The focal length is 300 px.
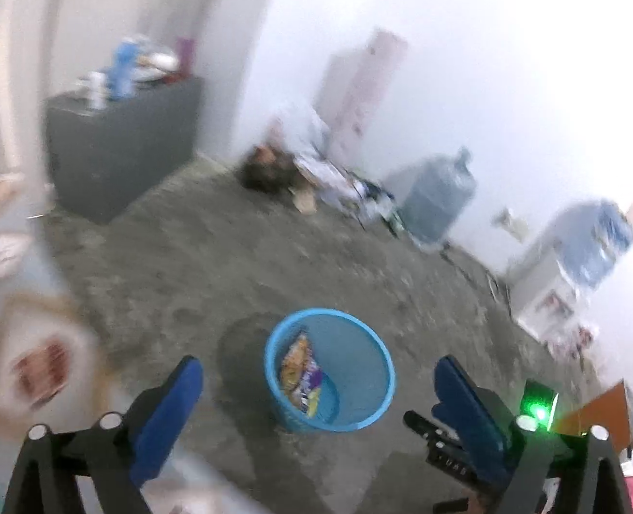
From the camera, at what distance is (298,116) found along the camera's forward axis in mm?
1327

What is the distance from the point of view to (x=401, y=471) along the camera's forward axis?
518 millimetres

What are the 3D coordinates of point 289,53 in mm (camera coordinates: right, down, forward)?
(-113, -874, 1062)

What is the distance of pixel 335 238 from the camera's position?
110.4 centimetres

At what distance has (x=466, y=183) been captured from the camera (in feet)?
3.832

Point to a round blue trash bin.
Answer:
(363, 342)

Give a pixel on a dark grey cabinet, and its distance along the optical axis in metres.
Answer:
[122,148], 0.754 metres

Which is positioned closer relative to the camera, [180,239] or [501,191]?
[180,239]

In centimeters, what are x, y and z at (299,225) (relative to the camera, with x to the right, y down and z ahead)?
(-6.3, -11.4, 108.3)

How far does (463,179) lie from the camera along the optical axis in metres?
1.169

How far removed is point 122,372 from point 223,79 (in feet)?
3.582

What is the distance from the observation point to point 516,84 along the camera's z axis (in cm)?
93.4

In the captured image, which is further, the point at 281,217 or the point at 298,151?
the point at 298,151

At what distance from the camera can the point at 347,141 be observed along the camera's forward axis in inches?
54.03

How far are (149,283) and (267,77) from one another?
93.5cm

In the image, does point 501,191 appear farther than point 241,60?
Yes

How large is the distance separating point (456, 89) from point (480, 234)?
28.46 inches

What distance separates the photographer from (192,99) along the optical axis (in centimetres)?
97.7

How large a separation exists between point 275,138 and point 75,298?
3.496 ft

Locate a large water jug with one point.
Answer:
(441, 197)
